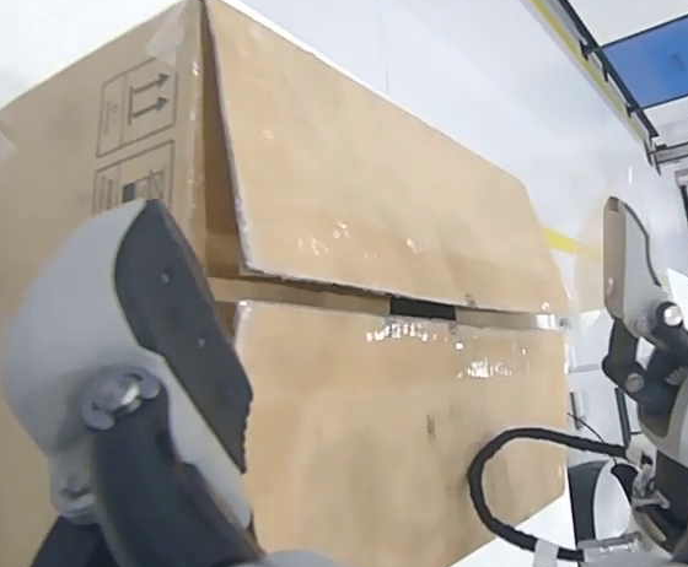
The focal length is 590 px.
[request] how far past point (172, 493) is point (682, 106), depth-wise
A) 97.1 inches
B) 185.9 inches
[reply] B
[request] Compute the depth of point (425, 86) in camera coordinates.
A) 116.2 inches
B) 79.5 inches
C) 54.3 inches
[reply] B
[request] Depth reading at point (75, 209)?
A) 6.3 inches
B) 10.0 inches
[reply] B
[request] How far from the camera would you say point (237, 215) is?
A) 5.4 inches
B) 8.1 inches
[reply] B
